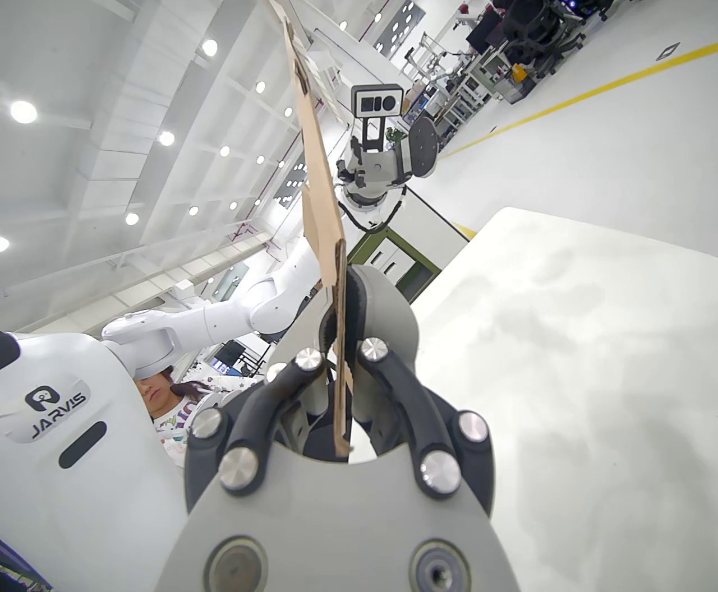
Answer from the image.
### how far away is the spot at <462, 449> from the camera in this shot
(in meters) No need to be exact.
Maybe 0.06 meters.

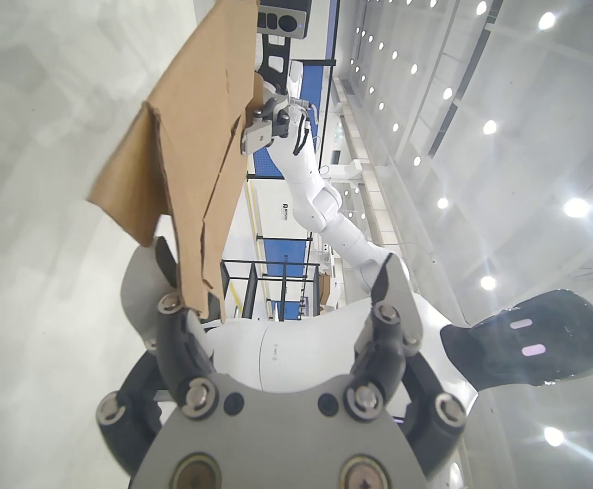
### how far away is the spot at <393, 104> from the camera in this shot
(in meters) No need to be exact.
Maybe 5.56 meters.

